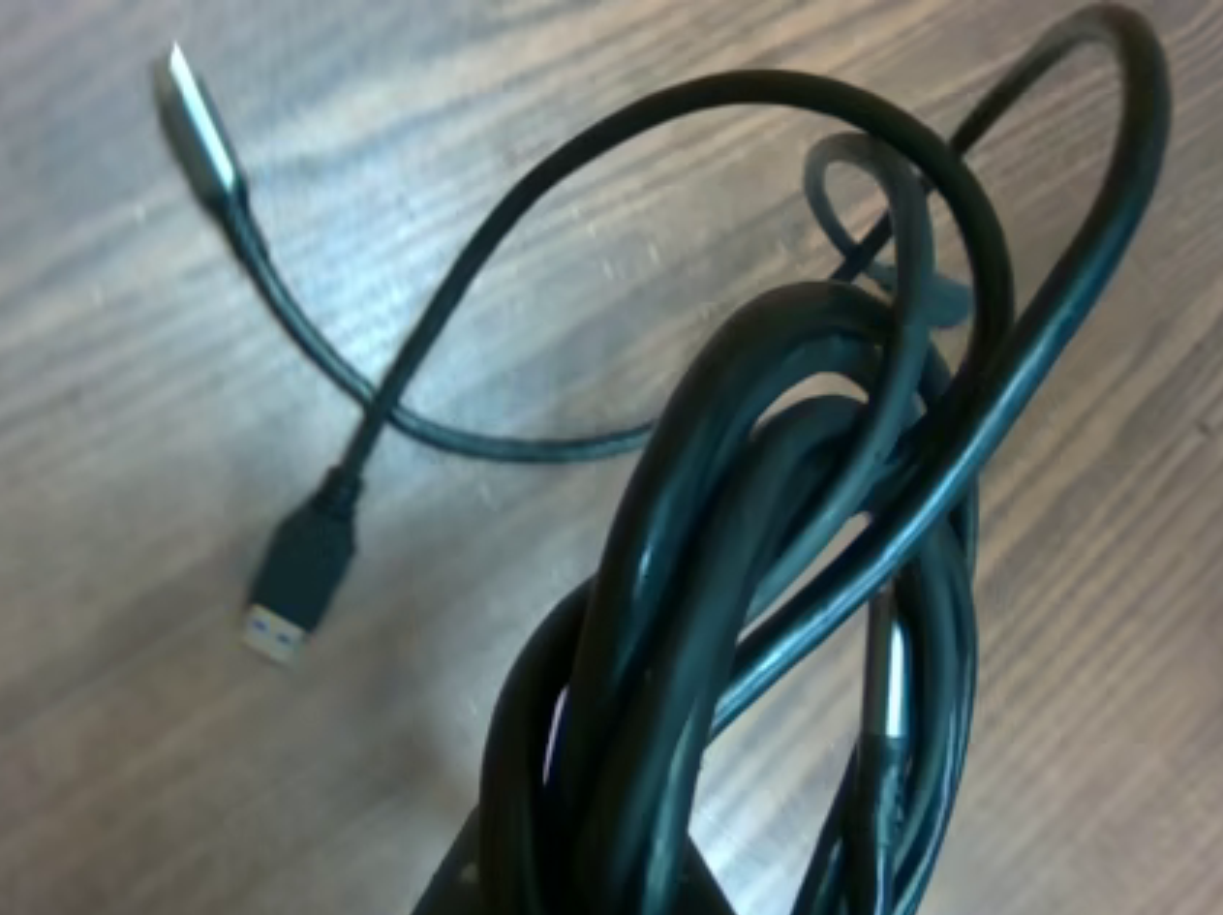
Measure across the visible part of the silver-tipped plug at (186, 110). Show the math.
Real size ≈ 3.2 cm
Edges: (164, 58), (224, 199)
Size in pixels = √((224 − 164)² + (199 − 58)²) = 153 px
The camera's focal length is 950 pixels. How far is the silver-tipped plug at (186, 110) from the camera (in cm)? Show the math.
Depth = focal length × real size ÷ size in pixels = 950 × 3.2 ÷ 153 = 19.9 cm
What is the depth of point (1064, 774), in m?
0.274
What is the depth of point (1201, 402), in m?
0.286
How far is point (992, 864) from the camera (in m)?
0.267
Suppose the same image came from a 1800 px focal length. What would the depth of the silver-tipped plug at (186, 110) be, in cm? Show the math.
Depth = focal length × real size ÷ size in pixels = 1800 × 3.2 ÷ 153 = 37.6 cm
